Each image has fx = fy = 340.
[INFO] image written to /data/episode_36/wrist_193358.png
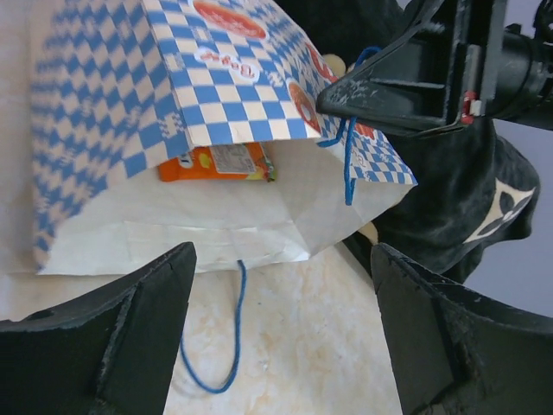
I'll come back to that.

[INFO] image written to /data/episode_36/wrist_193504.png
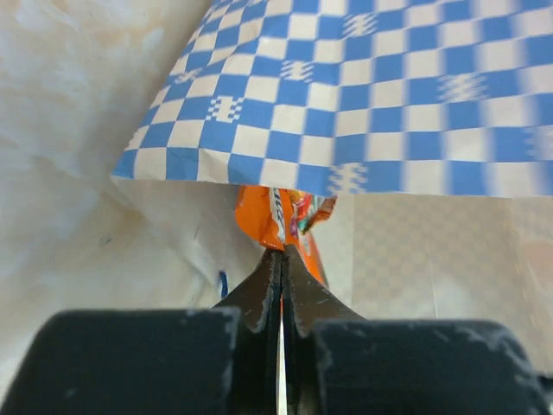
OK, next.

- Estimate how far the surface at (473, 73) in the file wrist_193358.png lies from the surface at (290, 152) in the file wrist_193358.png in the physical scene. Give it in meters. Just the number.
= 0.265
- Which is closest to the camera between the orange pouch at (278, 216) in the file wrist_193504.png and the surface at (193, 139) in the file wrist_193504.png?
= surface at (193, 139) in the file wrist_193504.png
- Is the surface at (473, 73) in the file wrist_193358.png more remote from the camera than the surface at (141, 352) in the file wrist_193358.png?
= Yes.
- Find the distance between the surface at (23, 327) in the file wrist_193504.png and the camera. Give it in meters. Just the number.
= 0.123
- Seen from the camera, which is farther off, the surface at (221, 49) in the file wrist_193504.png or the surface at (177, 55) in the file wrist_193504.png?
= surface at (177, 55) in the file wrist_193504.png
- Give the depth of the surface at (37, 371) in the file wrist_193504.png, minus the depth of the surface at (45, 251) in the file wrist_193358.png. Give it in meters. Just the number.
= -0.191
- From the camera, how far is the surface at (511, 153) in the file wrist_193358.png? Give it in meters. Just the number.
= 0.528
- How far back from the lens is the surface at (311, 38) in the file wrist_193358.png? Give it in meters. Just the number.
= 0.483
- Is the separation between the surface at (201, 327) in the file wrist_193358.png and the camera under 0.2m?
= No.
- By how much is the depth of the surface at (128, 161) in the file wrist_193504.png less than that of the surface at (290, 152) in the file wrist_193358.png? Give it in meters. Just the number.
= 0.318
